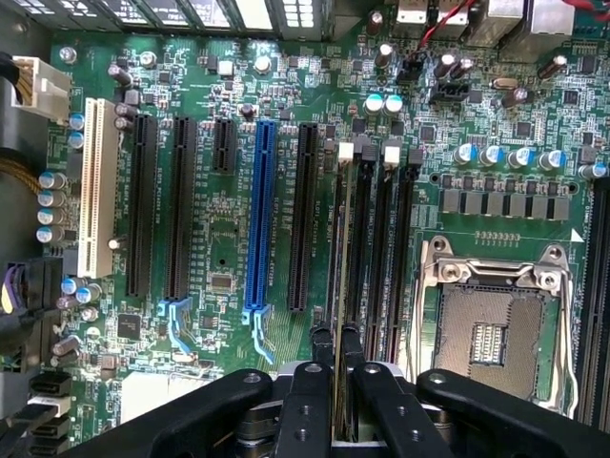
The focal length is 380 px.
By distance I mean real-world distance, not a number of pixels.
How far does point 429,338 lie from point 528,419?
106mm

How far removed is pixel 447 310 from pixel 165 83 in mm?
182

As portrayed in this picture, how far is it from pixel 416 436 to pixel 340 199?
12.5cm

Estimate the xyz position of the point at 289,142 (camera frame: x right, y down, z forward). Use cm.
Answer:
(-0.7, -4.5, 18.8)

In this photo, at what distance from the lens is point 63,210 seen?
0.193 metres

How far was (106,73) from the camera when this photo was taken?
0.624 feet

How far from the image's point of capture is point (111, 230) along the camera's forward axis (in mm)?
190

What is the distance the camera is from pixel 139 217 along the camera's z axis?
7.32 inches

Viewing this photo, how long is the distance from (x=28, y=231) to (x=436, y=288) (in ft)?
0.685

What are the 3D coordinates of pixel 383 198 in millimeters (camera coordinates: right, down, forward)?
(39, -17, 183)

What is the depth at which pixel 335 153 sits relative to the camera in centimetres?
18.7

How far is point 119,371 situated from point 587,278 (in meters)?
0.244

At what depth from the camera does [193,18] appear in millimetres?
174

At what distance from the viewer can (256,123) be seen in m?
0.180

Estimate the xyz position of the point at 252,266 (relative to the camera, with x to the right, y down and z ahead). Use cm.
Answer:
(-2.5, 1.6, 18.3)

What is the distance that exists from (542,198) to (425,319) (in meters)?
0.080

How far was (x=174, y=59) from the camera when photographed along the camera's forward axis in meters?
0.189

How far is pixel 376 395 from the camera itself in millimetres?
94
